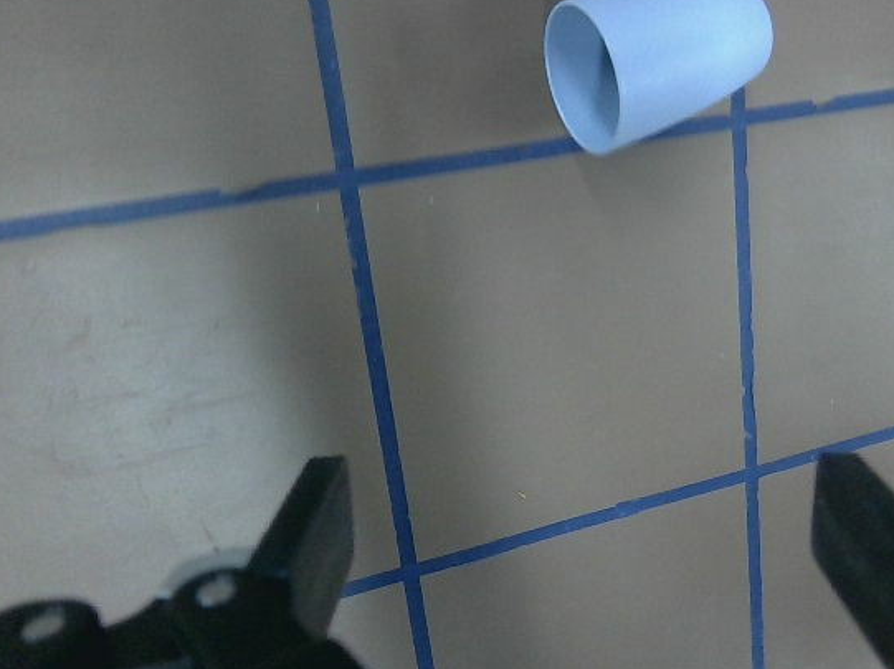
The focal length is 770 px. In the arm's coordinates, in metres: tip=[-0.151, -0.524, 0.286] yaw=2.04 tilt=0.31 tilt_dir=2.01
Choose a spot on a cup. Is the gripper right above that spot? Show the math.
Cup: pixel (638, 56)
Where the gripper would land: (396, 241)
Error right in the picture: about 0.113 m
Error up in the picture: about 0.095 m
Picture right, in the arm's axes = (cos(yaw), sin(yaw)) = (cos(2.04), sin(2.04)) = (-0.452, 0.892)
Picture up, in the arm's axes = (-sin(yaw), cos(yaw)) = (-0.892, -0.452)
Move = error right * picture right + error up * picture up = 0.113 * (-0.452, 0.892) + 0.095 * (-0.892, -0.452) = (-0.136, 0.058) m
Target = tip + move = (-0.151, -0.524) + (-0.136, 0.058) = (-0.287, -0.466) m
Length of the move = sqrt((-0.136)^2 + 0.058^2) = 0.148 m
Lined up (within 0.02 m)? 0.148 >= 0.02, so no
